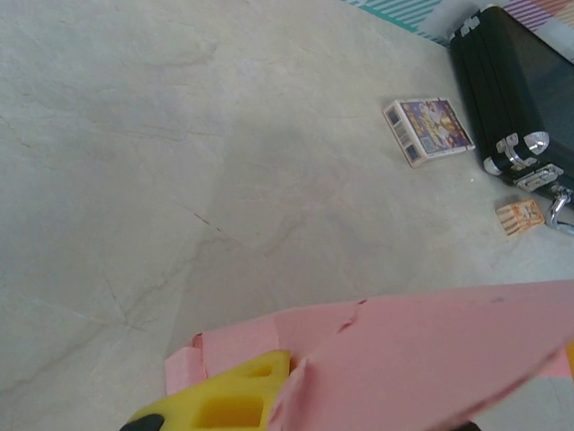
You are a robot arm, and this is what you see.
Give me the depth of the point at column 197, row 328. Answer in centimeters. It's roughly 19.6 centimeters from the lens.
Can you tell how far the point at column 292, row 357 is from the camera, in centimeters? Roughly 8.7 centimeters.
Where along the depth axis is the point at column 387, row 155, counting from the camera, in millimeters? Around 337 millimeters.
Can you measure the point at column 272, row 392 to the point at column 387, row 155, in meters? They're about 0.294 meters apart.
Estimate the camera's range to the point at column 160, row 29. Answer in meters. 0.265 meters, roughly.
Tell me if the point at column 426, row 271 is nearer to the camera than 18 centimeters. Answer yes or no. No.
